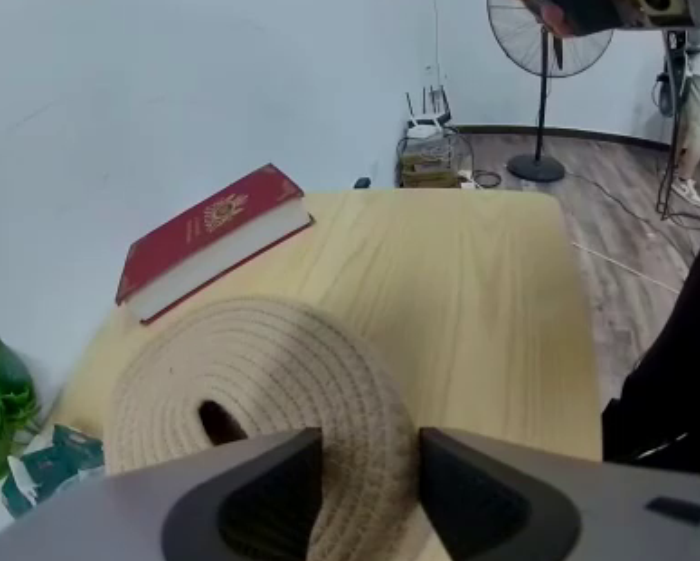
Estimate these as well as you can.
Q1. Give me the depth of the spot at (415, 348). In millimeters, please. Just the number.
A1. 212

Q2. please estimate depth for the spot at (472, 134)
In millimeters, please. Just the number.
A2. 2153

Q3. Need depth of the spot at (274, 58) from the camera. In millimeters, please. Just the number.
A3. 633

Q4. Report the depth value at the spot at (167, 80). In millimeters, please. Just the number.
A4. 407

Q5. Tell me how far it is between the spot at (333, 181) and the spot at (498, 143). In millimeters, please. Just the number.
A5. 1782

